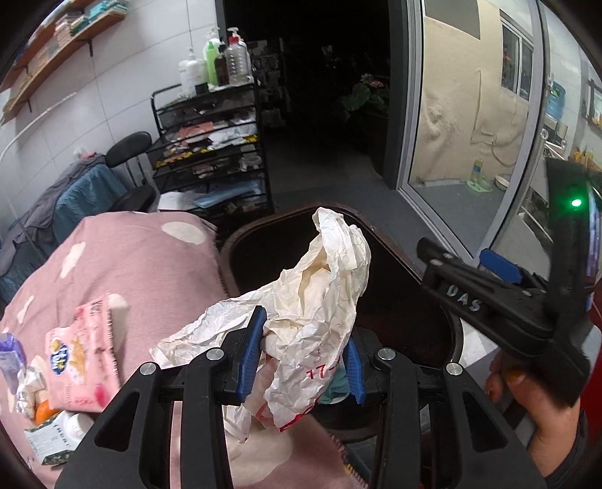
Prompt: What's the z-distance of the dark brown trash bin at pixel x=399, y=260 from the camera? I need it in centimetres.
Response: Somewhere near 27.5 centimetres.

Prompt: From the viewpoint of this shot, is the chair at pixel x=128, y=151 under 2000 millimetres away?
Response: yep

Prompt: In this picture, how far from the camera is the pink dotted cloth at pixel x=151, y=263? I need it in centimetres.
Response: Somewhere near 21.1 centimetres.

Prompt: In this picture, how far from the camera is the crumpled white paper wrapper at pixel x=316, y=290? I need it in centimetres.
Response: I'd say 11.0 centimetres.

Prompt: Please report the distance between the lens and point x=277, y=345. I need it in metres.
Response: The camera is 0.097 metres from point x=277, y=345.

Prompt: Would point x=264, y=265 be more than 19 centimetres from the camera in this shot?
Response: yep

